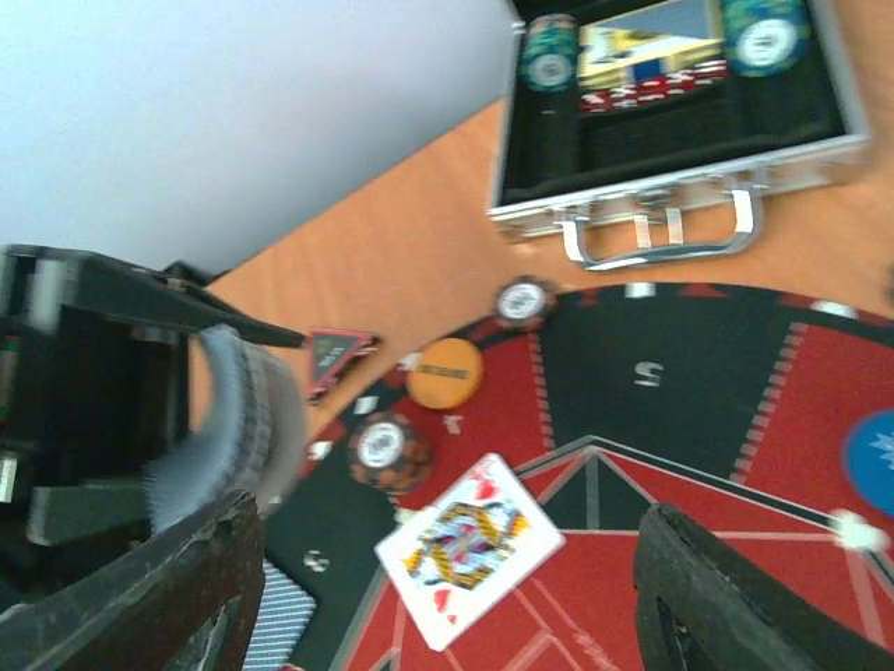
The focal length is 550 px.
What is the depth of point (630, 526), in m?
0.257
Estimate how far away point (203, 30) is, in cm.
43.0
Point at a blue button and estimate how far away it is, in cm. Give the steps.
Location: (870, 441)
Edge pixels: (868, 417), (868, 502)
Apparent size = 502 − 417 = 85 px
Actual size ≈ 3.7 cm
Distance = focal length × actual size ÷ apparent size = 550 × 3.7 ÷ 85 = 23.9 cm
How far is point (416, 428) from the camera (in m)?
0.338
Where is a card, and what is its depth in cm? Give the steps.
Location: (464, 551)
Edge pixels: (403, 602), (531, 496)
Apparent size = √((531 − 403)² + (602 − 496)²) = 166 px
Actual size ≈ 8.7 cm
Distance = focal length × actual size ÷ apparent size = 550 × 8.7 ÷ 166 = 28.8 cm
